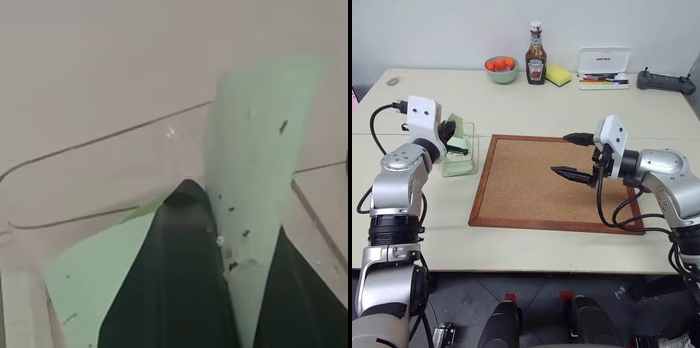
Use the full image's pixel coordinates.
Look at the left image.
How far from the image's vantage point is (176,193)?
0.274 ft

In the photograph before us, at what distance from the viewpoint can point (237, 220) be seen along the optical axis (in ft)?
0.253

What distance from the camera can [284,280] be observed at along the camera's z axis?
69 mm

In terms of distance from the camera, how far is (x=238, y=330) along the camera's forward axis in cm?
6.8

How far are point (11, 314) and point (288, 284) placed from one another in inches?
7.13

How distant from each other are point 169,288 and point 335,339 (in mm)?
20

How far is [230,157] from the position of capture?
83 millimetres

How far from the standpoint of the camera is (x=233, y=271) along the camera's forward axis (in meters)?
0.073

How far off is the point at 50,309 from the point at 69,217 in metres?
0.046

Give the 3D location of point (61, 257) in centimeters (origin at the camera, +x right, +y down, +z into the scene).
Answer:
(-4.6, 3.4, 22.2)

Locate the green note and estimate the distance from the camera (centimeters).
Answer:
(267,149), 7.7 centimeters

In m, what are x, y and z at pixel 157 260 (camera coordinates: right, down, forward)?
(-0.002, 0.011, 0.071)

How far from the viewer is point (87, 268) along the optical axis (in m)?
0.216

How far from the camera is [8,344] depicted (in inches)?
8.49
